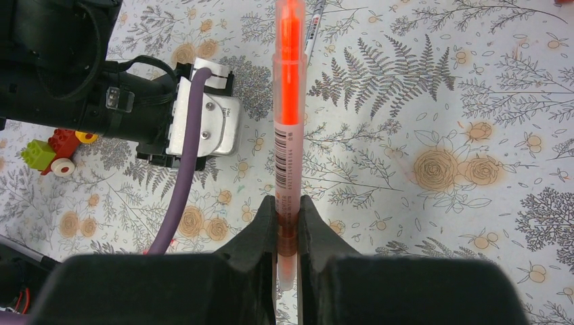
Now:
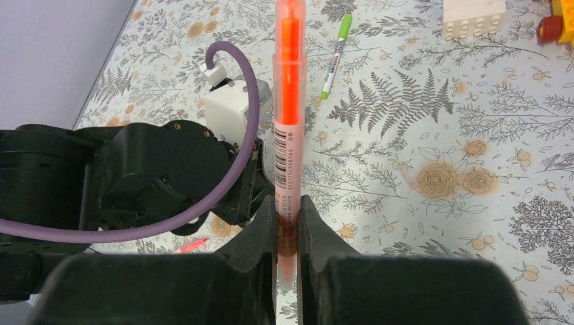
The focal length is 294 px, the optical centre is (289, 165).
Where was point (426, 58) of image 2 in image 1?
[423, 21]
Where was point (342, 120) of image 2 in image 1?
[325, 98]
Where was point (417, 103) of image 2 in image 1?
[413, 77]
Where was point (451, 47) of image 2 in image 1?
[452, 8]
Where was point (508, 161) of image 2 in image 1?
[516, 147]
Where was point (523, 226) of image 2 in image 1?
[531, 221]
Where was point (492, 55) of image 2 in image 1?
[501, 18]
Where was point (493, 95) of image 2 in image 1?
[500, 67]
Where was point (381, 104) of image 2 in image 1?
[370, 78]
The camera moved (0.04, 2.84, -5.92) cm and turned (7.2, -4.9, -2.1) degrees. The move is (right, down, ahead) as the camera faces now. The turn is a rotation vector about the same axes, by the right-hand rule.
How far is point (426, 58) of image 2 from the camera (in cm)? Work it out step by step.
Same point in image 1: (423, 21)
Lens distortion: small
With the camera's turn undone = (423, 21) rotated by (-7.2, 4.9, 2.1) degrees = (451, 65)
Parallax in x = 451 − 426 = 25 px
Pixels from centre = 451 − 289 = 162 px
Depth = (focal length × move right − pixels from centre × move ahead) ÷ parallax = (294 × 0.04 − 162 × (-5.92)) ÷ 25 = (11.76 − (-959.04)) ÷ 25 = 970.8 ÷ 25 = 38.8 cm
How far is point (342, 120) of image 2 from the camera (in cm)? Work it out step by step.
Same point in image 1: (325, 98)
Lens distortion: small
With the camera's turn undone = (325, 98) rotated by (-7.2, 4.9, 2.1) degrees = (352, 137)
Parallax in y = 137 − 120 = 17 px
Pixels from centre = 137 − 165 = -28 px
Depth = (focal length × move down − pixels from centre × move ahead) ÷ parallax = (294 × 2.84 − (-28) × (-5.92)) ÷ 17 = (834.96 − 165.76) ÷ 17 = 669.2 ÷ 17 = 39.4 cm
